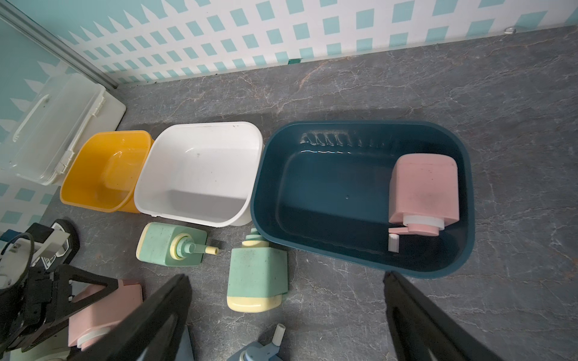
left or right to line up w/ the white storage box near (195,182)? Left.
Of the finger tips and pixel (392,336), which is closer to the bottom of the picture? Pixel (392,336).
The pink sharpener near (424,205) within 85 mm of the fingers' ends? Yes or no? No.
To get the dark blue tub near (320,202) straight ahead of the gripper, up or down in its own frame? Down.
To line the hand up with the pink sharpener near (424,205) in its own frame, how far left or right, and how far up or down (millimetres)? 136 mm to the right; 25 mm down.
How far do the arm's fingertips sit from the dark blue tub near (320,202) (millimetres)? About 228 mm.
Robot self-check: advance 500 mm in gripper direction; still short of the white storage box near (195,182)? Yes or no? No.
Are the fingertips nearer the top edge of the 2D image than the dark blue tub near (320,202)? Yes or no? No.
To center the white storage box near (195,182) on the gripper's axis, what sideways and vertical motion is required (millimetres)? 186 mm to the left; 111 mm down.
